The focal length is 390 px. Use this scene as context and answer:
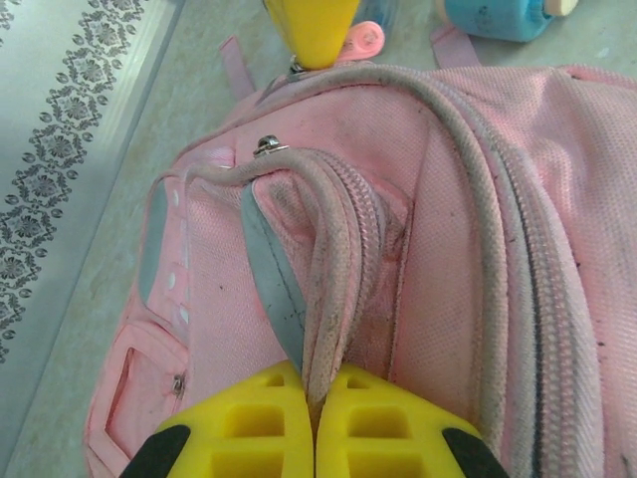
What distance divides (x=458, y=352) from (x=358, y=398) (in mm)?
27

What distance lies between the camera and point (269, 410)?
72 mm

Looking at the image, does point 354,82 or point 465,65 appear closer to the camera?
point 354,82

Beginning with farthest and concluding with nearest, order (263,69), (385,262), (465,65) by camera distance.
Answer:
(263,69), (465,65), (385,262)

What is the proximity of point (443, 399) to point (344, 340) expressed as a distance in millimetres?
27

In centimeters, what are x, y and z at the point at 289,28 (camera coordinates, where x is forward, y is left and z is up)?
(14.8, 0.9, 8.1)

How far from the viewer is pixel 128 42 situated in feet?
1.929

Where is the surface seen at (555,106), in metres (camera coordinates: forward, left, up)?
(0.105, -0.066, 0.037)

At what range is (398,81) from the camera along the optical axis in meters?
0.112

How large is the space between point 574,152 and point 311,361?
8.2 centimetres

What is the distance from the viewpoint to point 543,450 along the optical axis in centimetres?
7.4

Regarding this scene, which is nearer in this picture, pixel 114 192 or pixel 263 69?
pixel 263 69

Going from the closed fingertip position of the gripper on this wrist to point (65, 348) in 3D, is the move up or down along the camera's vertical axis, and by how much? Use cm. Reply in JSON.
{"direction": "down", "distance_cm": 10.8}

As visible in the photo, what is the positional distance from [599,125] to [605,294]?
0.137 feet

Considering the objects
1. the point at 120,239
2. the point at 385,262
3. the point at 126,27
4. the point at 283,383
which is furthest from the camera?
the point at 126,27

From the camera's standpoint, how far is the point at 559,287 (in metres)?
0.081

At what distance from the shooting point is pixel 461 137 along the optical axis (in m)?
0.095

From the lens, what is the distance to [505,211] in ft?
0.288

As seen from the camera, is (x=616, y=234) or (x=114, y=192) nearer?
(x=616, y=234)

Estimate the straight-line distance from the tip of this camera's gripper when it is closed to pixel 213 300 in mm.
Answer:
51

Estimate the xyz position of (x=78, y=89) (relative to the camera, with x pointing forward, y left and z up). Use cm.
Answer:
(55.0, 33.2, 21.7)

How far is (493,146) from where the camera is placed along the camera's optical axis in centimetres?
9.5

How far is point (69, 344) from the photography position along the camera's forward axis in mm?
518

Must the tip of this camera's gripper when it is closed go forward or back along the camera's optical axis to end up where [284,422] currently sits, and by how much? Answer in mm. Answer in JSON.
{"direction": "back", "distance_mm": 27}

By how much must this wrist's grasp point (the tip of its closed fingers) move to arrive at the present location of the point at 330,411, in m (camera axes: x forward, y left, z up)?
(-0.025, -0.003, 0.004)

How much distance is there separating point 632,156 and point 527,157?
0.070 feet

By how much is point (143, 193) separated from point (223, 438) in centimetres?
50.3
